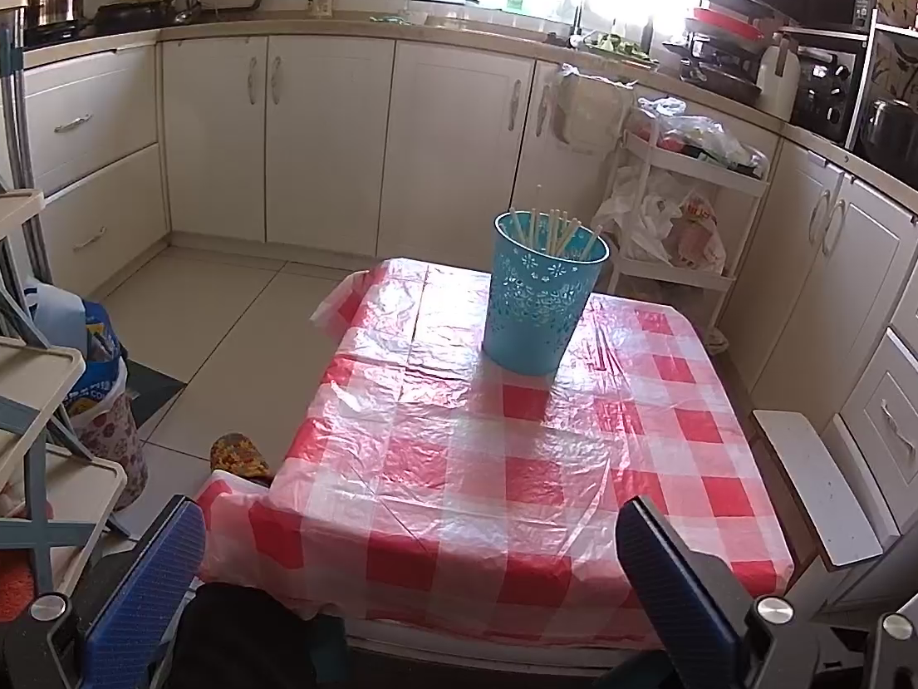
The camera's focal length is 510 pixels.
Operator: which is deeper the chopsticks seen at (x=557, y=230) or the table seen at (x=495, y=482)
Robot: chopsticks
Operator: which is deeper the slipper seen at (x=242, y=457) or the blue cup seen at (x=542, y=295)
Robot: slipper
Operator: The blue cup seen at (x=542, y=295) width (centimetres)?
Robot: 11.1
